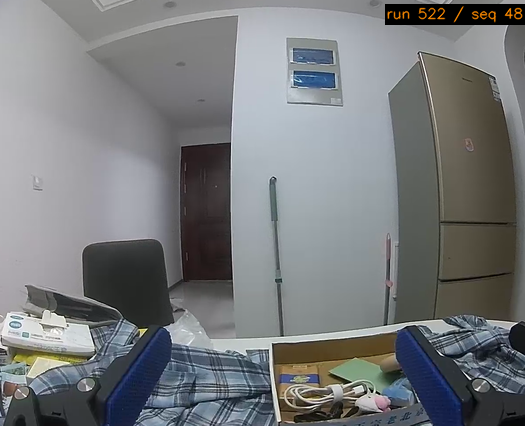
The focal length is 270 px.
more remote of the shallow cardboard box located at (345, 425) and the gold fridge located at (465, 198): The gold fridge.
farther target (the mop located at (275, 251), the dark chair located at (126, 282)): The mop.
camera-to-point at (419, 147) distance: 45 inches.
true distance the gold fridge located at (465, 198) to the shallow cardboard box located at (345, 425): 44 inches.
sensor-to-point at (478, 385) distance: 2 inches.
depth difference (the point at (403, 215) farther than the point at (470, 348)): 41 inches.
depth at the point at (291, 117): 59 inches.
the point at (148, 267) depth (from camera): 39 inches.
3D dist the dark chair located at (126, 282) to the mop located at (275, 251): 32 inches.
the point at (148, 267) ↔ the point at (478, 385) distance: 43 inches.
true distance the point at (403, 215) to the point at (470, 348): 45 inches.
